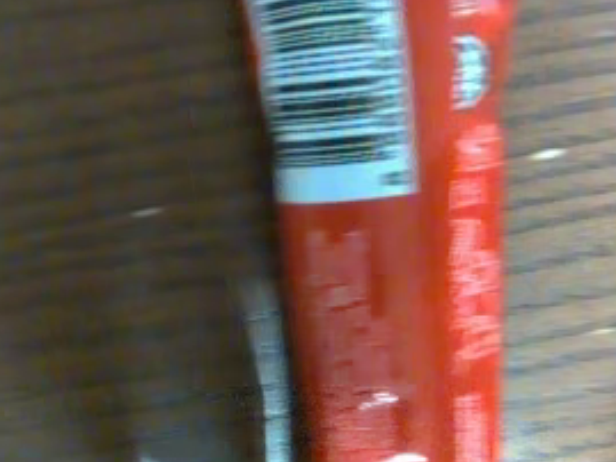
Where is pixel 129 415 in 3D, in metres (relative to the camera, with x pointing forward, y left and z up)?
(0.093, 0.023, -0.024)

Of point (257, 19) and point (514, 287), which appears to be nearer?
point (257, 19)

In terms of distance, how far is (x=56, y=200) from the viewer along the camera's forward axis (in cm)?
8.4

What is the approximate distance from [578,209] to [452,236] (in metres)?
0.021

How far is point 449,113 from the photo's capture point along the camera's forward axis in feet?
0.285

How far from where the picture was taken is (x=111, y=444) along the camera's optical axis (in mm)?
93

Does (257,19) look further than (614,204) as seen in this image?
No

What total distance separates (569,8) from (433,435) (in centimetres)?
5.4

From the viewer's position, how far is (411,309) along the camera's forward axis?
0.091 meters

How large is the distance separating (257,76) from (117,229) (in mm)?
24

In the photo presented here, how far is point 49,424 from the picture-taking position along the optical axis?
0.297ft

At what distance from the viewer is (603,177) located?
0.331 ft

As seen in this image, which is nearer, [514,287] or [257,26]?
[257,26]

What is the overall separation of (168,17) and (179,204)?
0.85 inches

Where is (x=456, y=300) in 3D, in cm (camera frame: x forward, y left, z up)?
(9.3, -1.7, -0.8)

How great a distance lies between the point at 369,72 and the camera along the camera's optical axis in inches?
3.26

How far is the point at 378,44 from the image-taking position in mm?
82

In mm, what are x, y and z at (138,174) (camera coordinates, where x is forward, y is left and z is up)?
(86, 20, 7)

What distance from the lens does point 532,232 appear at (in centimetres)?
10.0

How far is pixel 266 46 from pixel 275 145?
0.036 ft
